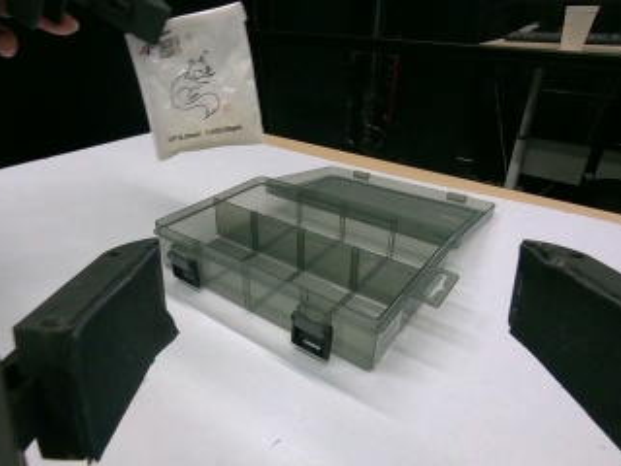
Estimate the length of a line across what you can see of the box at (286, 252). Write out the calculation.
Physical size ≈ 22.1 cm
Edges: (158, 223), (449, 289)
Size in the image = √((449 - 158)² + (289 - 223)²) = 298 px
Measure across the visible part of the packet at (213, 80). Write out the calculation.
Physical size ≈ 7.7 cm
Edges: (142, 98), (254, 71)
Size in the image = √((254 - 142)² + (98 - 71)²) = 115 px
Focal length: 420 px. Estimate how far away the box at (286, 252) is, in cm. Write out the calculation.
Depth = focal length · physical size / size in the image = 420 · 22.1 / 298 = 31.1 cm
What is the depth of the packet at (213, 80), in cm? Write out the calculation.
Depth = focal length · physical size / size in the image = 420 · 7.7 / 115 = 28.1 cm
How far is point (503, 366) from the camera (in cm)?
25.5
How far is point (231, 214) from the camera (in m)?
0.370
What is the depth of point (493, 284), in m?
0.330
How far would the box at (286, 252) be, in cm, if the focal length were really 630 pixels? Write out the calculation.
Depth = focal length · physical size / size in the image = 630 · 22.1 / 298 = 46.7 cm
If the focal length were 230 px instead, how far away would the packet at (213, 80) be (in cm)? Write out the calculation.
Depth = focal length · physical size / size in the image = 230 · 7.7 / 115 = 15.4 cm
